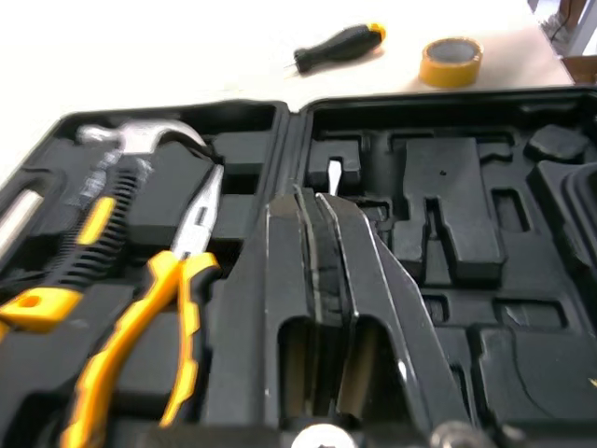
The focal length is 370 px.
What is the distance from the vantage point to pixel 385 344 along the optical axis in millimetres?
57

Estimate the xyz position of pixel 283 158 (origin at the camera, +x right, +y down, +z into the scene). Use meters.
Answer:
(-0.010, -0.039, 0.222)

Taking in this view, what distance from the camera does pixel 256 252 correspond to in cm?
6.7

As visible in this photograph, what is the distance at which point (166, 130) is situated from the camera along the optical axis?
0.250 meters

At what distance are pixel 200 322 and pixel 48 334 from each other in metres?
0.073

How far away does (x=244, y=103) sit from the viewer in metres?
0.254

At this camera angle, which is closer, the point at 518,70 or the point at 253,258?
the point at 253,258

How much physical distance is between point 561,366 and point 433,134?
0.152m

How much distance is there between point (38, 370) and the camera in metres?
0.155

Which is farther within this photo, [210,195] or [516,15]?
[516,15]

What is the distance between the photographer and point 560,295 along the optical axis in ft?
0.537

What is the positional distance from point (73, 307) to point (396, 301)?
0.169 metres

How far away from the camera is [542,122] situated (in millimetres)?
226

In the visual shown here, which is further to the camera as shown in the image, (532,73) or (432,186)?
(532,73)

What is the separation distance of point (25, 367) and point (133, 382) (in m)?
0.050

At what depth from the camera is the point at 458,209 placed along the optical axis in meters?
0.186

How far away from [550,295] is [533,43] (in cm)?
26.7

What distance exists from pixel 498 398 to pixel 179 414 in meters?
0.119

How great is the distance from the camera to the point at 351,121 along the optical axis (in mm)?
248

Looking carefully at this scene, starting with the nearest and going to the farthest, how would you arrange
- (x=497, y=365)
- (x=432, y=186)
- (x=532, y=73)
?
(x=497, y=365)
(x=432, y=186)
(x=532, y=73)

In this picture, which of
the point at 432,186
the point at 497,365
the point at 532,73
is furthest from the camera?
the point at 532,73

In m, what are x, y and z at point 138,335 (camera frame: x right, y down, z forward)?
(-0.072, 0.051, 0.164)

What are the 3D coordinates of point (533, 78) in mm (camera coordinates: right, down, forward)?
(187, -115, 290)
